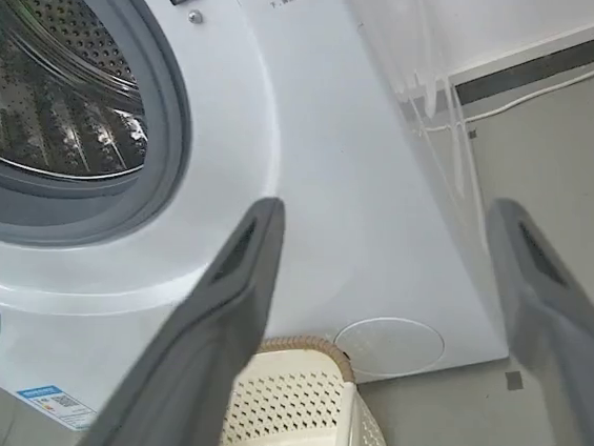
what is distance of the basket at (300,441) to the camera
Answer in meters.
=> 0.611 meters.
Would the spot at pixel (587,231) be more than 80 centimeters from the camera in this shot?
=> No.
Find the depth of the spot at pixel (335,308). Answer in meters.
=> 0.495 meters.
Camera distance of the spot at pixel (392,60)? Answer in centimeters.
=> 35.6 centimeters.
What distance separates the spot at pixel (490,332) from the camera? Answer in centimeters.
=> 49.4 centimeters.
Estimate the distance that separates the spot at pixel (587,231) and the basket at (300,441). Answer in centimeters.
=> 43.1 centimeters.
